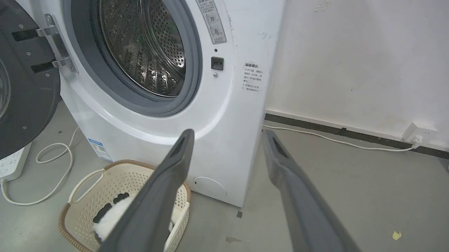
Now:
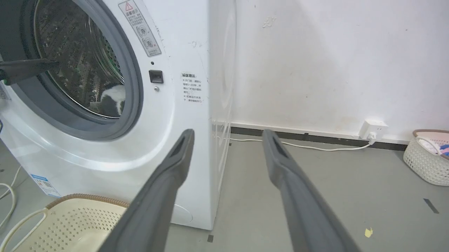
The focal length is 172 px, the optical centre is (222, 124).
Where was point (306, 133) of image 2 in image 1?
[343, 128]
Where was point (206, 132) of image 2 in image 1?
[257, 120]
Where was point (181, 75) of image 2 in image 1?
[245, 64]
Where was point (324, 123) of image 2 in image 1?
[366, 120]
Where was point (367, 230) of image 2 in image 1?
[395, 233]
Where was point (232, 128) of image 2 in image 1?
[266, 114]
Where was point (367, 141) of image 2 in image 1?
[411, 144]
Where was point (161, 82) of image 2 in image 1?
[221, 68]
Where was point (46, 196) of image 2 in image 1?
[98, 158]
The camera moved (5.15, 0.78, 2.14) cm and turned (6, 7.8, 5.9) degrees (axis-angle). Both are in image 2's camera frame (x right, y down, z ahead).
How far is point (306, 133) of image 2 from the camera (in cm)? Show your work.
In image 1: (343, 128)
Lens distortion: small
Corrected for the turn = (343, 128) rotated by (-6, -7.8, -5.9) degrees = (312, 135)
Disparity in x = 312 - 306 = 6 px, too small to triangulate
Depth ≈ 87.0 cm
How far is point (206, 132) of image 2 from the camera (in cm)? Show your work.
In image 1: (257, 120)
Lens distortion: small
Corrected for the turn = (257, 120) rotated by (-6, -7.8, -5.9) degrees = (234, 136)
Disparity in x = 234 - 206 = 28 px
Pixels from centre = 234 - 222 = 12 px
Depth = (focal length · move right - pixels from centre · move ahead) / disparity = (172 · 5.15 - 12 · 2.14) / 28 = (885.8 - 25.68) / 28 = 860.12 / 28 = 30.7 cm
